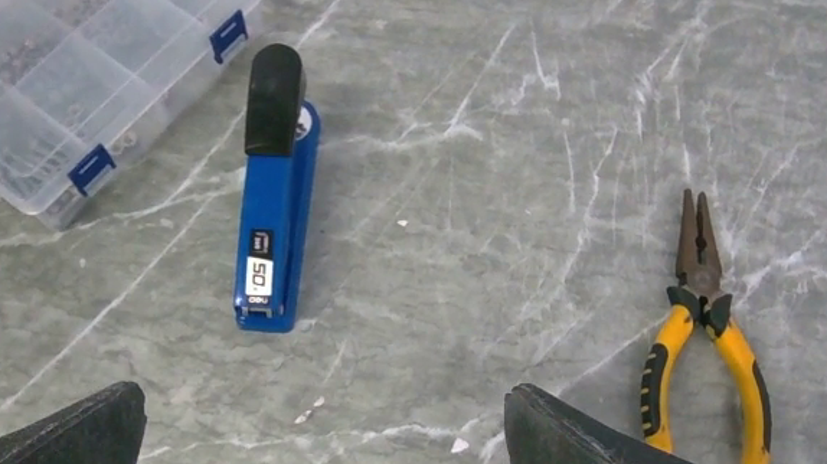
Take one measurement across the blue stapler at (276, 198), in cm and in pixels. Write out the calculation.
Real span: about 15.4 cm
Opposite edges: (266, 332), (289, 47)
Span in pixels = sqrt((289 - 266)^2 + (332 - 47)^2) = 286 px
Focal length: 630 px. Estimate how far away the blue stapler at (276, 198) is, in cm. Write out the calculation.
Distance from the camera = focal length * real span / span in pixels = 630 * 15.4 / 286 = 33.9 cm
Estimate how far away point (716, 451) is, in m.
0.330
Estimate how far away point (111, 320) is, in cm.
35.8
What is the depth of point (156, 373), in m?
0.347
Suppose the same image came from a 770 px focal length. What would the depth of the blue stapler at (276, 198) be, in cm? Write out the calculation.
Distance from the camera = focal length * real span / span in pixels = 770 * 15.4 / 286 = 41.5 cm
